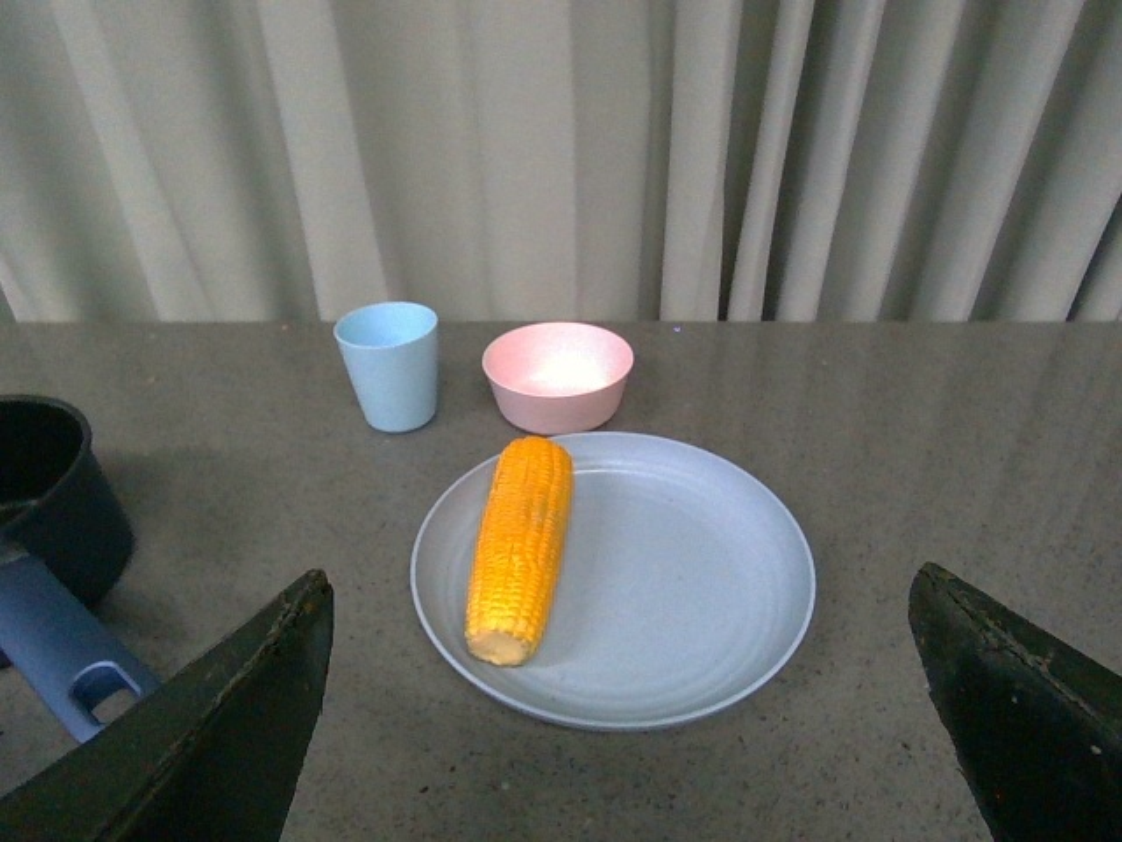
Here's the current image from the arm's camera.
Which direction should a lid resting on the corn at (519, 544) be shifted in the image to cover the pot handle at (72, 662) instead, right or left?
Left

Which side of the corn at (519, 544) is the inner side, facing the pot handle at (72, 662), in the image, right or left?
Left

